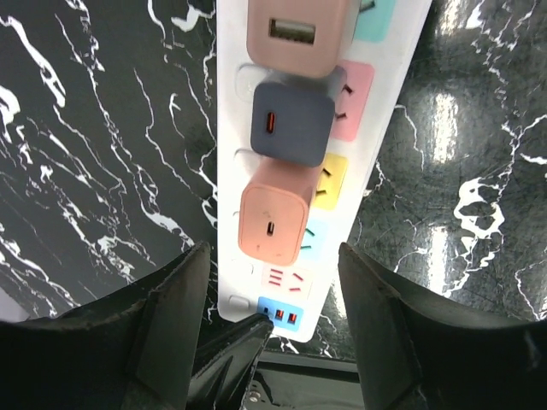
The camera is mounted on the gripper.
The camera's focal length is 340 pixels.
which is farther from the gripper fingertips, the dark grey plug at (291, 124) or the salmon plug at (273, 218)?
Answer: dark grey plug
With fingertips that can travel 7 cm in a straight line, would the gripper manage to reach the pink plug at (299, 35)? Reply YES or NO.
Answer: NO
